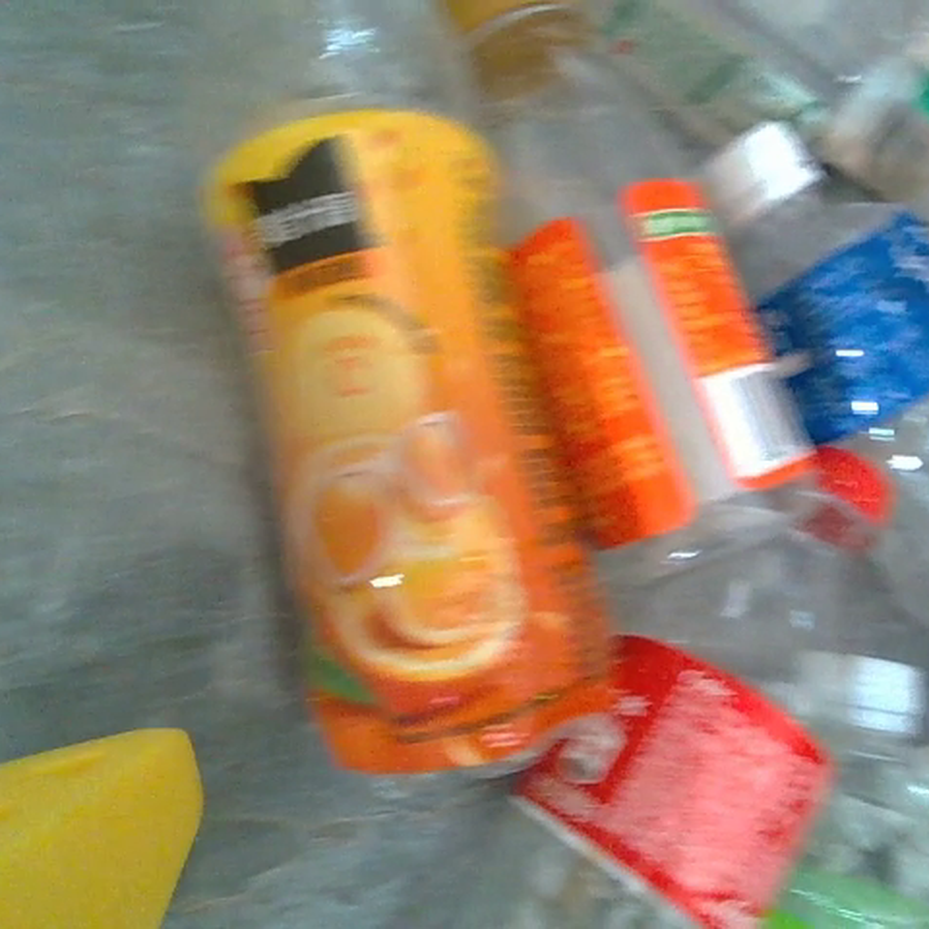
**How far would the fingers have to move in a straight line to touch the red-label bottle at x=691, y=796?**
0.074 metres

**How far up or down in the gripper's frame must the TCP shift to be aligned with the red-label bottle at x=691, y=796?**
0.056 metres down

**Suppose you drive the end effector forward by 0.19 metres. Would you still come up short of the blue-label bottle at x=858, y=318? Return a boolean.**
false

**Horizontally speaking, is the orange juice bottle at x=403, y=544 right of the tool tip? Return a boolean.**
false

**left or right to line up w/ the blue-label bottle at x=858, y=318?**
right

